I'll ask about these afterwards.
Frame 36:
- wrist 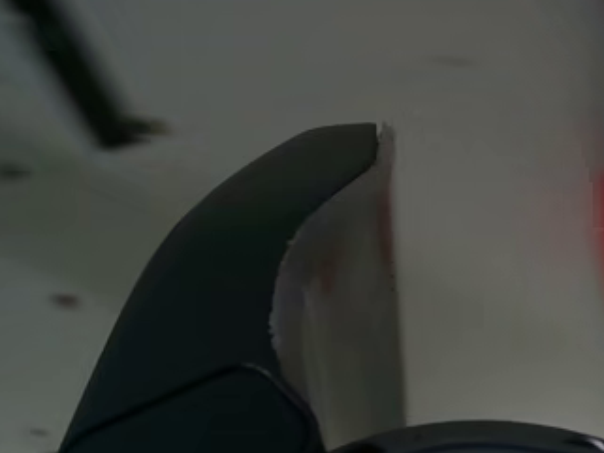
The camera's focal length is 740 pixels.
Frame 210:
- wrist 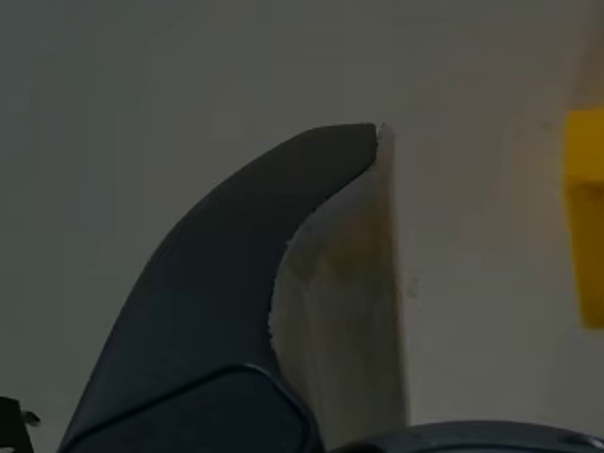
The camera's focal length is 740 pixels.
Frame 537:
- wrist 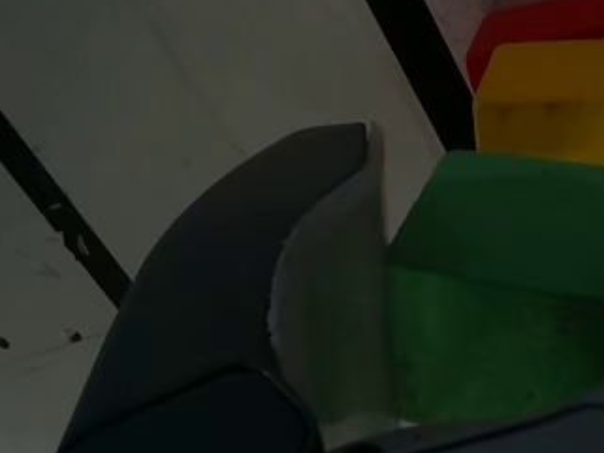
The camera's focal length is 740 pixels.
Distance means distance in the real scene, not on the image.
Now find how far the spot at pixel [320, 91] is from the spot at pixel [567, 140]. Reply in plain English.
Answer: The estimated distance from the spot at pixel [320, 91] to the spot at pixel [567, 140] is 5 in.
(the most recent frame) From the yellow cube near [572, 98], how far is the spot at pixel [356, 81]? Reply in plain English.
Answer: Between the yellow cube near [572, 98] and the spot at pixel [356, 81], the distance is 5 in.
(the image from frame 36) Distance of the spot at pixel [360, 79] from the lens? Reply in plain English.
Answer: The distance from the camera to the spot at pixel [360, 79] is 10 in.
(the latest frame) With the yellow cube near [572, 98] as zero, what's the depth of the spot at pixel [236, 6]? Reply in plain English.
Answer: The extra depth of the spot at pixel [236, 6] over the yellow cube near [572, 98] is 4 in.
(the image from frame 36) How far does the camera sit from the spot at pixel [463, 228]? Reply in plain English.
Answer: The camera is separated from the spot at pixel [463, 228] by 11 in.
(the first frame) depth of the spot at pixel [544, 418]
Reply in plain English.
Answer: The depth of the spot at pixel [544, 418] is 13 in.
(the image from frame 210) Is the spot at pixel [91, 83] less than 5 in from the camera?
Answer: No.
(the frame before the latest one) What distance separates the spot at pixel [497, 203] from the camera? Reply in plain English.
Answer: Relative to the camera, the spot at pixel [497, 203] sits at a depth of 8 in.
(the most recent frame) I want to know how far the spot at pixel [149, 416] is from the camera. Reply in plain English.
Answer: The depth of the spot at pixel [149, 416] is 3 in.
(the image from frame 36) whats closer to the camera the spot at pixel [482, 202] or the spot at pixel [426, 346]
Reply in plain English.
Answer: Measured from the camera, the closer of the spot at pixel [482, 202] and the spot at pixel [426, 346] is the spot at pixel [482, 202].
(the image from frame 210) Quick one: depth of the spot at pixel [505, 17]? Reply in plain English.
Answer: The photo places the spot at pixel [505, 17] at a depth of 7 in.
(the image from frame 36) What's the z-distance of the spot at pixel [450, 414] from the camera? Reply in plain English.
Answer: The scene depth at the spot at pixel [450, 414] is 13 in.
